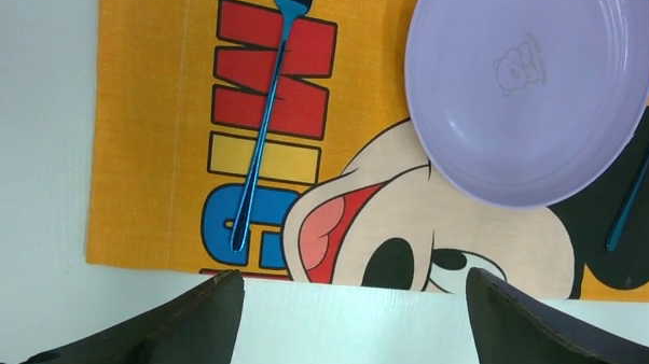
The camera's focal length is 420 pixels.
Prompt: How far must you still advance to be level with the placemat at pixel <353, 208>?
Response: Around 126 millimeters to go.

